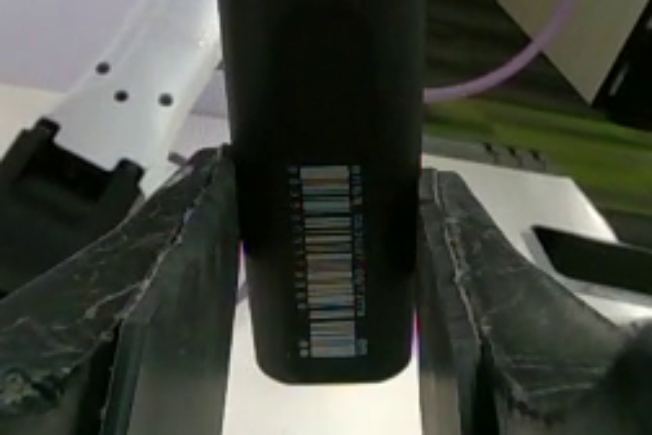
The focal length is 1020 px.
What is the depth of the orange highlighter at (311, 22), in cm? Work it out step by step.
True span ≈ 2.6 cm
Opposite edges: (221, 22), (423, 22)
Span in the image = 423 − 221 = 202 px
Distance = focal length × true span / span in the image = 1020 × 2.6 / 202 = 13.1 cm
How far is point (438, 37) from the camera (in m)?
3.708
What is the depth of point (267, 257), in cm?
10.5
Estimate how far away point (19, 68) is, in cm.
78.1
